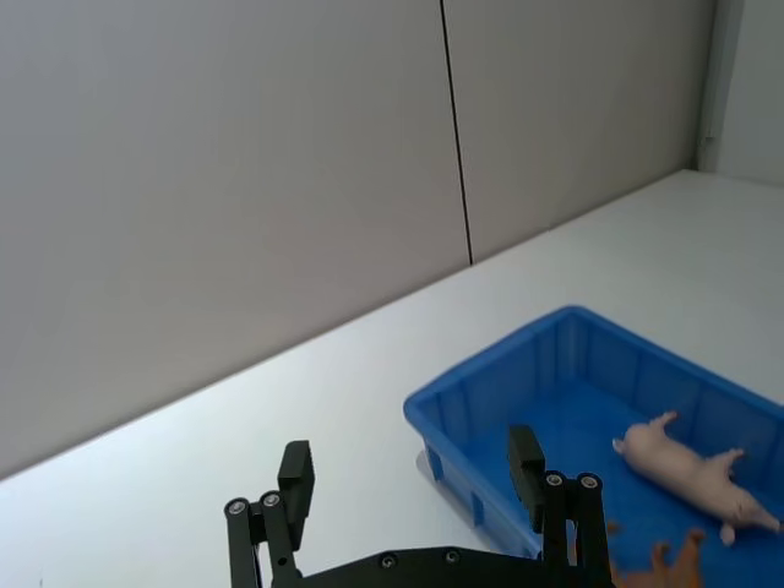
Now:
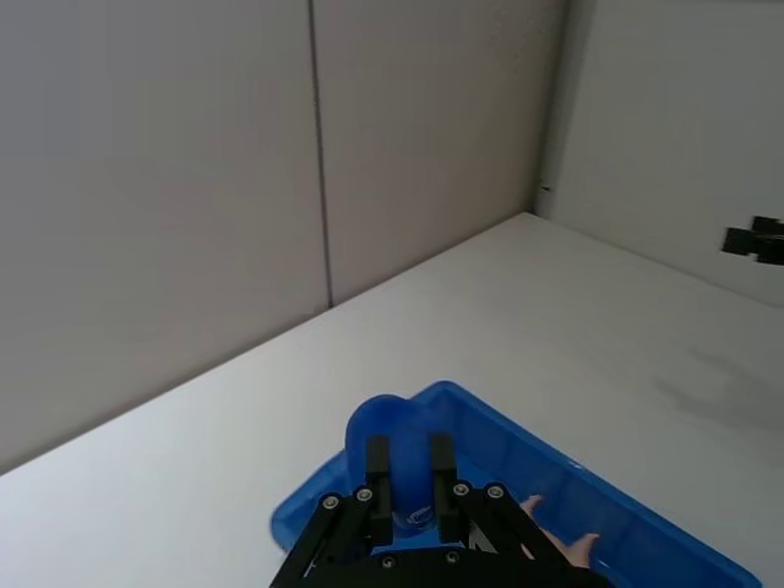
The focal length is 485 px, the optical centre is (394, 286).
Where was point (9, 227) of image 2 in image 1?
[216, 185]
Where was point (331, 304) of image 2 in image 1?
[471, 261]
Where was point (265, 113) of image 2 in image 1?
[402, 80]
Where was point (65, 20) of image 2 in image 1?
[250, 21]
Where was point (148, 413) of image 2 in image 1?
[315, 345]
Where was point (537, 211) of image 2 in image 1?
[699, 166]
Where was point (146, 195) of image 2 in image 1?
[309, 157]
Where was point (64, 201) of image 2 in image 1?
[251, 164]
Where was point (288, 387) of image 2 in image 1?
[430, 327]
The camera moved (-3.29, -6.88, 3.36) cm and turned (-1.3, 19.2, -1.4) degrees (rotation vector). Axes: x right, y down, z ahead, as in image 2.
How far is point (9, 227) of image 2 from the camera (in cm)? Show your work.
Same point in image 1: (216, 185)
Lens distortion: small
With the camera's turn undone = (216, 185) rotated by (1.3, -19.2, 1.4) degrees = (-2, 143)
Parallax in y = 143 - 227 = -84 px
Pixels from centre = 143 - 286 = -143 px
Depth = (focal length × move down - pixels from centre × move ahead) / parallax = (485 × (-6.88) - (-143) × 3.36) / (-84) = (-3336.8 - (-480.48)) / (-84) = -2856.32 / (-84) = 34.0 cm
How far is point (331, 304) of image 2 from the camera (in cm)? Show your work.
Same point in image 1: (471, 261)
Lens distortion: small
With the camera's turn undone = (471, 261) rotated by (1.3, -19.2, 1.4) degrees = (308, 250)
Parallax in y = 250 - 304 = -54 px
Pixels from centre = 250 - 286 = -36 px
Depth = (focal length × move down - pixels from centre × move ahead) / parallax = (485 × (-6.88) - (-36) × 3.36) / (-54) = (-3336.8 - (-120.96)) / (-54) = -3215.84 / (-54) = 59.6 cm
